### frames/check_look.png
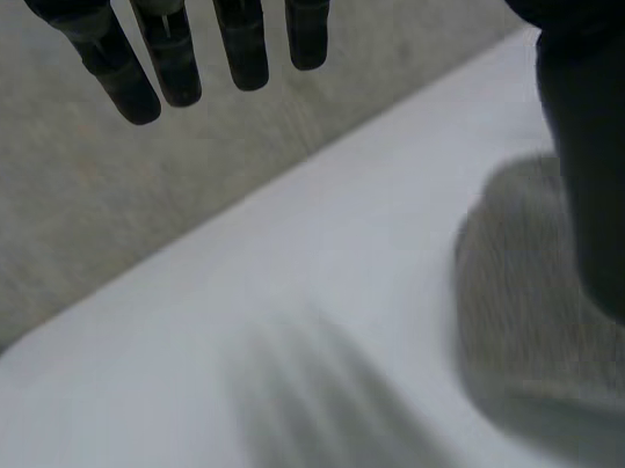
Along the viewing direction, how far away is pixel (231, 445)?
12.2 inches

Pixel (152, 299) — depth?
22.0 inches

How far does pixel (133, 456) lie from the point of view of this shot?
13.5 inches

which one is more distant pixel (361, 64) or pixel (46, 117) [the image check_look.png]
Pixel (361, 64)

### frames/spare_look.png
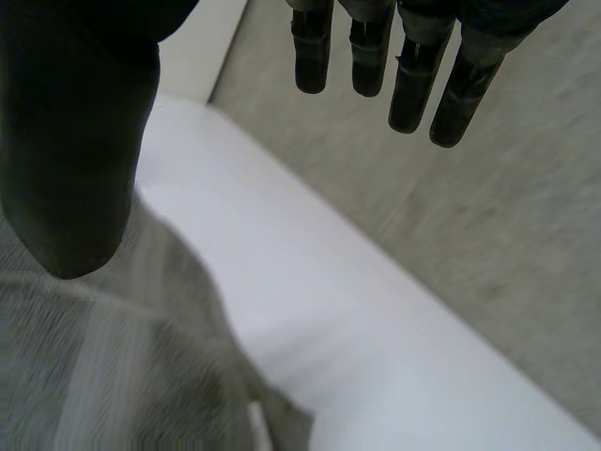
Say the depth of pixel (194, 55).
33.2 inches

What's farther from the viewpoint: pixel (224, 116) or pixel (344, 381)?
Pixel (224, 116)

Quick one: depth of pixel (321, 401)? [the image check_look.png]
12.0 inches

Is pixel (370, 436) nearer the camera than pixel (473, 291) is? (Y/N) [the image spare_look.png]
Y

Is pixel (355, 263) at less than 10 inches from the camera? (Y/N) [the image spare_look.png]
N

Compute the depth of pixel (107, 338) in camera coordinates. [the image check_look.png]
20.7 inches

